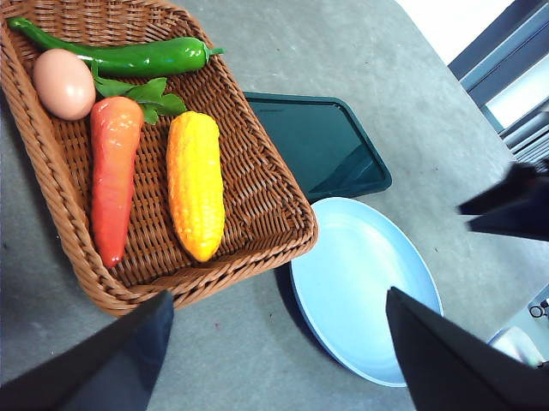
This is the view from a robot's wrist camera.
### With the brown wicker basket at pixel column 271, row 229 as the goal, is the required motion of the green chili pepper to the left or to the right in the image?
right

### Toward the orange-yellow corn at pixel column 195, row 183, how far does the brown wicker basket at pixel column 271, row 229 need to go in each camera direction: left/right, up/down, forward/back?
left: 5.9 cm; up: 3.9 cm; back: 4.8 cm

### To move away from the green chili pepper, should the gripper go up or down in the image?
down

